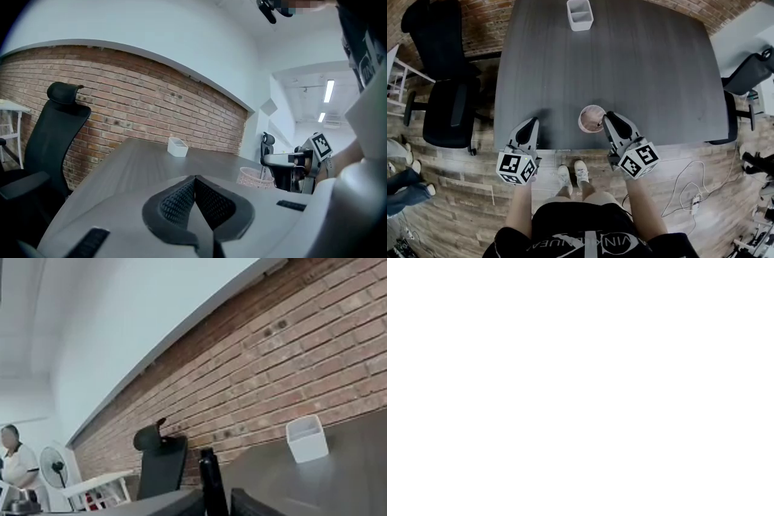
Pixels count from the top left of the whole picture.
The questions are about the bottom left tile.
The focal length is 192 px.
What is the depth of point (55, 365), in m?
3.02
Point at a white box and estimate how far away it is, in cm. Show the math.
Location: (307, 438)
Opposite edges: (287, 445), (323, 433)
Size in pixels = √((323 − 287)² + (445 − 433)²) = 38 px
Physical size ≈ 9.2 cm
Distance from the camera = focal length × physical size ÷ size in pixels = 192 × 9.2 ÷ 38 = 46.5 cm
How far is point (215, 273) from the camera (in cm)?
75.7
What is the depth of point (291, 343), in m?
0.74
